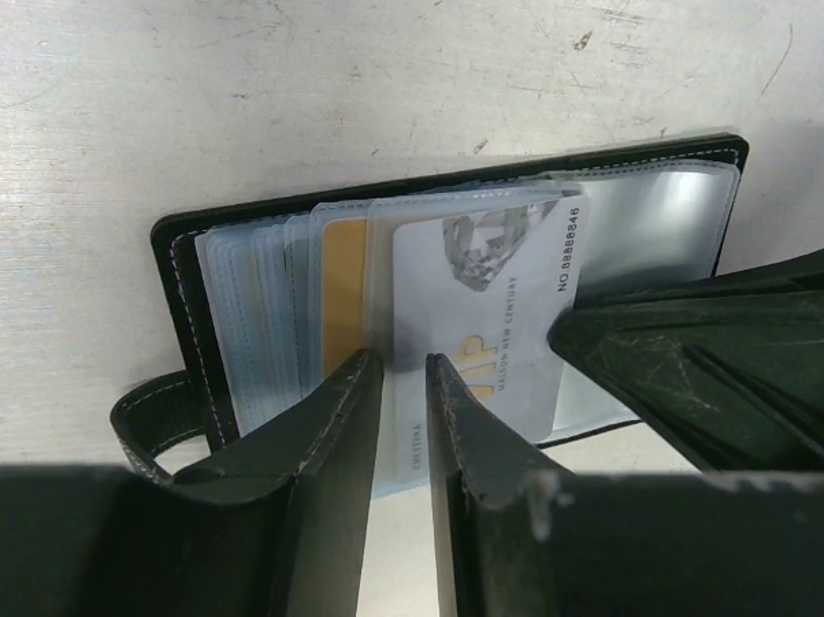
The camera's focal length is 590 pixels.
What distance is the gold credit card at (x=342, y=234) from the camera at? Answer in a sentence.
Seen from the camera, the gold credit card at (x=342, y=234) lies at a depth of 0.135 metres.
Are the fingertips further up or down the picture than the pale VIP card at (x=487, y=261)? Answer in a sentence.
The fingertips are further down in the picture.
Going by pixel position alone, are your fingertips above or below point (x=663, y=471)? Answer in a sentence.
In the picture, the fingertips are above point (x=663, y=471).
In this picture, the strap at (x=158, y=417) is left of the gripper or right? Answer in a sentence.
The strap at (x=158, y=417) lies to the gripper's left.
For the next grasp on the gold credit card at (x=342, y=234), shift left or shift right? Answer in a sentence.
With respect to the fingers, the gold credit card at (x=342, y=234) is located on the left.
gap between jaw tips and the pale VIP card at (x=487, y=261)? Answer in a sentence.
Distance from the claw tips to the pale VIP card at (x=487, y=261) is estimated at 0.034 metres.
